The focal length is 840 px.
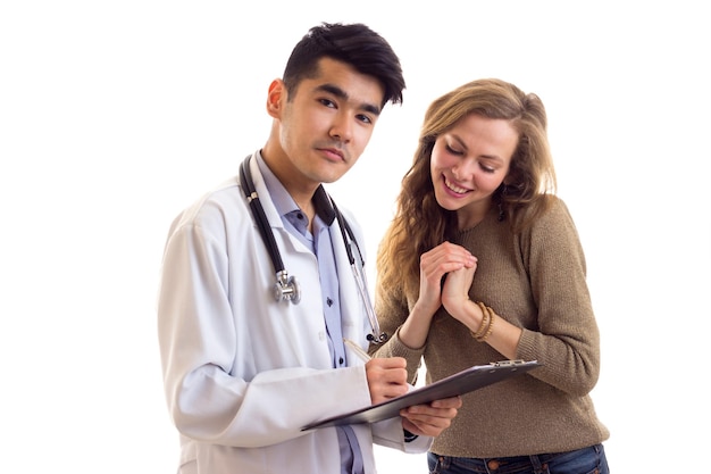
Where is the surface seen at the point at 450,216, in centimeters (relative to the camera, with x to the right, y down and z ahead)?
(25, -5, 218)

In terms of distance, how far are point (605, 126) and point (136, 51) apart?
1.83 meters

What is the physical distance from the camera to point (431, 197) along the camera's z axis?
2174 mm

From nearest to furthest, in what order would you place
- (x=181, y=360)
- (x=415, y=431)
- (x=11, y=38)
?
(x=181, y=360), (x=415, y=431), (x=11, y=38)

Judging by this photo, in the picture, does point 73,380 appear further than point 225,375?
Yes

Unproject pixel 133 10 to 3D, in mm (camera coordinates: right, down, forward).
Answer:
(-820, -835, 3105)

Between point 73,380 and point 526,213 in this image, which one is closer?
point 526,213

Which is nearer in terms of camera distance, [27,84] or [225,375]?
[225,375]

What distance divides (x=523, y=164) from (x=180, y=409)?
3.37ft

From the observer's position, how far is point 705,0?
3215 mm

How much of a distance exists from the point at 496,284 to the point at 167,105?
170 centimetres

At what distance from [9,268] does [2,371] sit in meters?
0.37

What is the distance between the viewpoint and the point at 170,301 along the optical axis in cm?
155

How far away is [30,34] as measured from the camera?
301 cm

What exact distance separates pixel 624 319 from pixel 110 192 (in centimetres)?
205

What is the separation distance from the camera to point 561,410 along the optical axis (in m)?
1.99

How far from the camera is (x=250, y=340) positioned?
1.62 meters

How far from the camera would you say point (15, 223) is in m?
3.06

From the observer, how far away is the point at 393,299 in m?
2.25

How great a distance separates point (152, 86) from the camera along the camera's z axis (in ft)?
10.4

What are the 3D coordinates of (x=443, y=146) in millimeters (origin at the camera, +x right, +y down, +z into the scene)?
(213, -220, 2037)

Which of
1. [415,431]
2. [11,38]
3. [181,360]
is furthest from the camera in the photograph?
[11,38]

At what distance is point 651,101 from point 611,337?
3.08 feet
